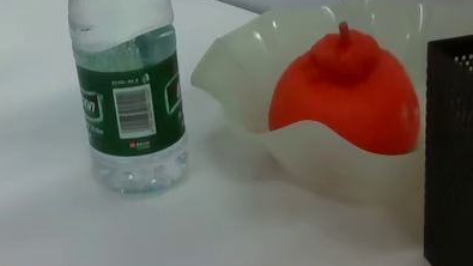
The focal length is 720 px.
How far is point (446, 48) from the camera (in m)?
0.31
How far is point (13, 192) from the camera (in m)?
0.45
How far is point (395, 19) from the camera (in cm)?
52.2
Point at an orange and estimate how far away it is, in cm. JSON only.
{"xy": [344, 95], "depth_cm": 41.5}
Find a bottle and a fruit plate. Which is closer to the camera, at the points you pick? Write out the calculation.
Bottle: at (126, 66), depth ≈ 39.7 cm
Fruit plate: at (242, 66), depth ≈ 48.7 cm
Depths: 39.7 < 48.7
Answer: bottle
